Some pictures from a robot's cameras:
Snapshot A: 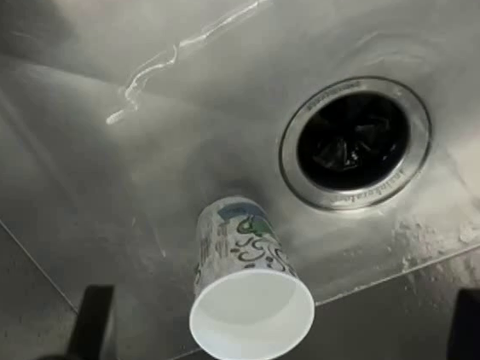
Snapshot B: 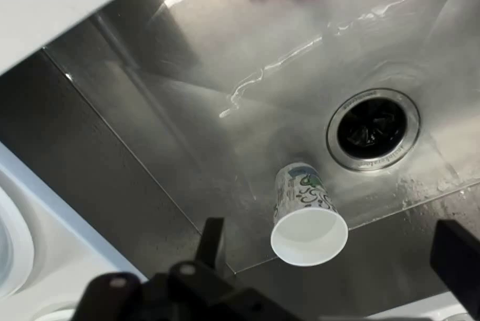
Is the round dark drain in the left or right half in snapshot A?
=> right
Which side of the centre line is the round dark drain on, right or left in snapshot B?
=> right
